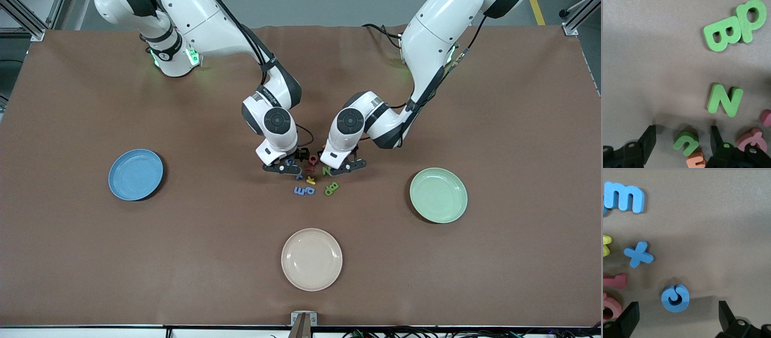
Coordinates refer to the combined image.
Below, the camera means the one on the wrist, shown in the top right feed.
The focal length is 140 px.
Determine the additional camera distance of pixel (711, 124) over pixel (750, 59). Report lengths in inches.
=> 0.8 in
Next: pixel (764, 35) or pixel (702, 155), which is closer to the camera?
=> pixel (764, 35)
Less than 10 in between the lens and pixel (637, 58)?
=> yes
How far do you reckon pixel (764, 35) is from pixel (702, 155) in inches?
=> 5.7 in
what's the real distance the orange letter located at (695, 161) to the small green hooked letter located at (685, 141)
Report lengths in inches.
=> 1.2 in
Pixel (747, 97) closer than 2 in to the lens?
=> no
distance from pixel (747, 97) to pixel (730, 133) in inches?
=> 1.8 in
What's the as-the-crow-flies distance from pixel (750, 59) to pixel (637, 58) in inches?
=> 4.4 in
